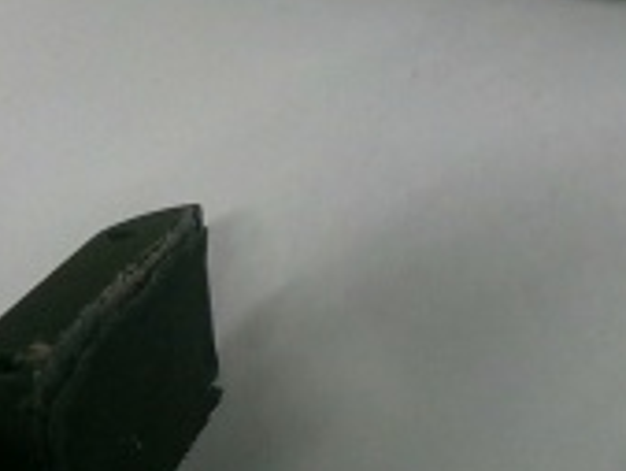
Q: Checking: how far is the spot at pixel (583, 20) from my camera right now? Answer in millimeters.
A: About 126 mm.
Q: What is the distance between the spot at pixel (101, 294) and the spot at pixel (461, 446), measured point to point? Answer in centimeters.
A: It comes to 5.1 cm.
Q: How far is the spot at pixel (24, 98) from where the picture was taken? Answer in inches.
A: About 5.4 in.
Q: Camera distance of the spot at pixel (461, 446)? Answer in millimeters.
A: It's 103 mm away.
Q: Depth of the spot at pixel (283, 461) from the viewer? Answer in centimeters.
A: Estimated at 10.6 cm.
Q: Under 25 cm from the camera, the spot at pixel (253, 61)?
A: Yes.
